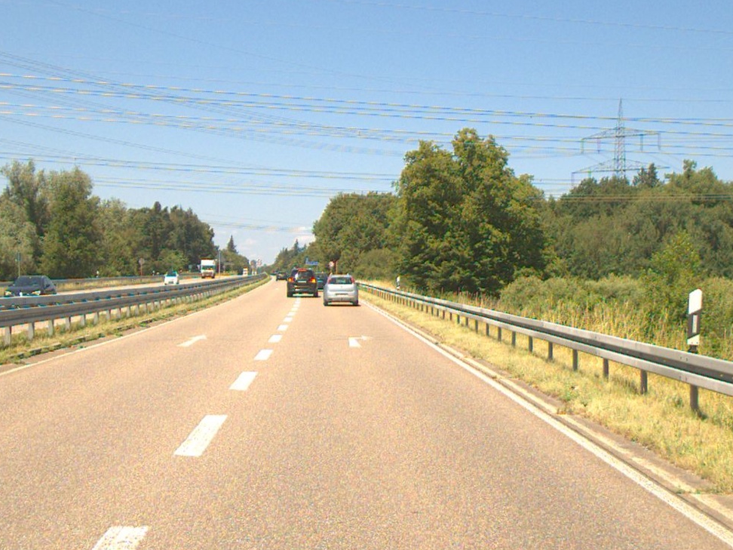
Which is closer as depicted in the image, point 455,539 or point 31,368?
point 455,539

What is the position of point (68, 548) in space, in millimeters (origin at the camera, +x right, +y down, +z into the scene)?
(-1690, 1475, 6894)

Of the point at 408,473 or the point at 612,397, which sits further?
the point at 612,397

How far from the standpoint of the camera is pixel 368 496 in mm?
8529

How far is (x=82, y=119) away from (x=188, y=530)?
58.9m

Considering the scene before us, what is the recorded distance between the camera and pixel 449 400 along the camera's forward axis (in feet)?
49.3

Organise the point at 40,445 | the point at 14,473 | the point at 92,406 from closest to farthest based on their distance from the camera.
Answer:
the point at 14,473 → the point at 40,445 → the point at 92,406

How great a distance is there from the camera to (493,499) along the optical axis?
8385mm

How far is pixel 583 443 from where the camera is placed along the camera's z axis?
1118 cm

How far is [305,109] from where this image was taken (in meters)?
57.4

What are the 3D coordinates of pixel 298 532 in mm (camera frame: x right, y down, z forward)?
(-411, 1481, 7352)

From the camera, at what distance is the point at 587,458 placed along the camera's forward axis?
10247 mm

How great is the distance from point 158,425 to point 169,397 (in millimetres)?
2650

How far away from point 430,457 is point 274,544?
11.2ft

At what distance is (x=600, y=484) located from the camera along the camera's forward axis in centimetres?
902

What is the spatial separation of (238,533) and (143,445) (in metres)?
3.85

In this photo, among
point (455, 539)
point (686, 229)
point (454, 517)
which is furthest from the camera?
point (686, 229)

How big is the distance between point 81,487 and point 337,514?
2039 mm

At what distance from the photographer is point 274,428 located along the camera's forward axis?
12139 mm

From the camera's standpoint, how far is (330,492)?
867 centimetres

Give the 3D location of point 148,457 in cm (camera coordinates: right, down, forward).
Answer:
(-182, 145, 1017)

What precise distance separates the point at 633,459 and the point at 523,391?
6085 millimetres

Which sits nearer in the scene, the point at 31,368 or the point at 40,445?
the point at 40,445
